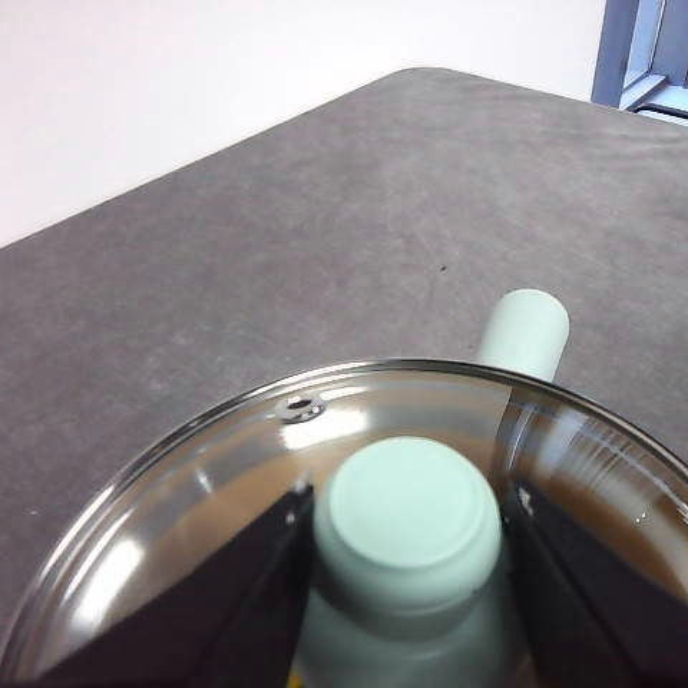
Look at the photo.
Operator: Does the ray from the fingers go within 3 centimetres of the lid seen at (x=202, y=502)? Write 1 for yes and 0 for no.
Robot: 0
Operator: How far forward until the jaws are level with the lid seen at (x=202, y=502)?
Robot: 1.2 centimetres
